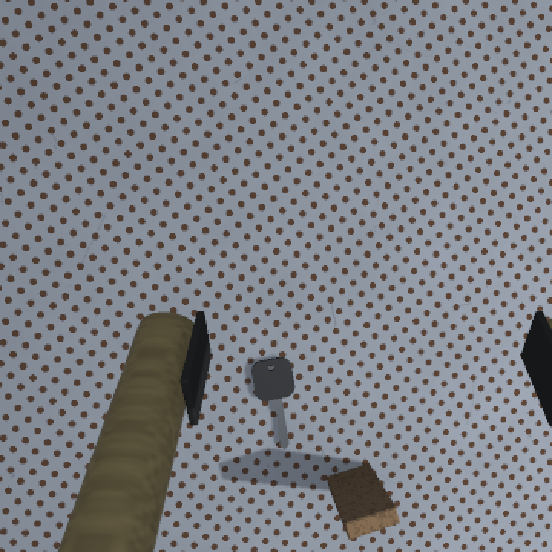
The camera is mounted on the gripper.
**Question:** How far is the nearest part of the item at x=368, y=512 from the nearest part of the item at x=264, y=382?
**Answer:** About 3.1 centimeters

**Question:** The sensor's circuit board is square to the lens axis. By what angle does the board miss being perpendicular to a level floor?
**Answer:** About 85°

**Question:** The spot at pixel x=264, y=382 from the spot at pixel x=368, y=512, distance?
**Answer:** About 9.2 centimeters

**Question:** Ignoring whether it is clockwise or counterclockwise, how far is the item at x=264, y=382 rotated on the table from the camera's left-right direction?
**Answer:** About 81°

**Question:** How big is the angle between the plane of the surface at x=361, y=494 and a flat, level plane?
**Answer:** About 90°

